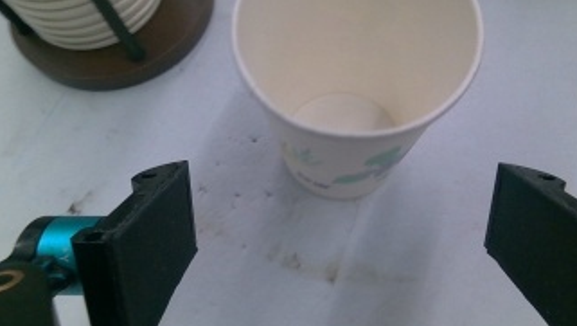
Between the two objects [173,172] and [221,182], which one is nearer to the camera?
[173,172]

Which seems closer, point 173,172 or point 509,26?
point 173,172

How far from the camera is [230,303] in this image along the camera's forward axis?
15.9cm

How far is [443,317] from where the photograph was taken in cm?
15.1

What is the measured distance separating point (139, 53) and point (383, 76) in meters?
0.117

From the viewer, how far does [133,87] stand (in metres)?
0.205

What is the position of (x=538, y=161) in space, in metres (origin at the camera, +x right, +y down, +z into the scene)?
(0.115, -0.001, 0.174)

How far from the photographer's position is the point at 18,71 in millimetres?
214

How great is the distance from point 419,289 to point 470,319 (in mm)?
22

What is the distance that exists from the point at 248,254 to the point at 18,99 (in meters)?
0.146

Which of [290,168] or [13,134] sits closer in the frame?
[290,168]

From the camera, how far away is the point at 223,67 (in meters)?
0.206

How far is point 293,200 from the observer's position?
175 millimetres

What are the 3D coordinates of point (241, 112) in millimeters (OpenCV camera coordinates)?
(-23, -25, 195)

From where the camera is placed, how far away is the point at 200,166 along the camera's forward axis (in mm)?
184

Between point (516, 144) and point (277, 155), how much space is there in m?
0.112

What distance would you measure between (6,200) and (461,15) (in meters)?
0.204

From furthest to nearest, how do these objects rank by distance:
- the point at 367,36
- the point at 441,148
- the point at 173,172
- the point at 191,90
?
1. the point at 191,90
2. the point at 441,148
3. the point at 367,36
4. the point at 173,172

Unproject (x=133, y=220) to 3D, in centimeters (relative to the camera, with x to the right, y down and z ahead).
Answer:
(-2.9, 1.1, 7.3)

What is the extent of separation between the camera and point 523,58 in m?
0.196

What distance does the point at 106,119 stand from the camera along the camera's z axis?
198 mm

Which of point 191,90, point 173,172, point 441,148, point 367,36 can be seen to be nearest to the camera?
point 173,172

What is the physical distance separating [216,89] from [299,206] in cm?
7.5
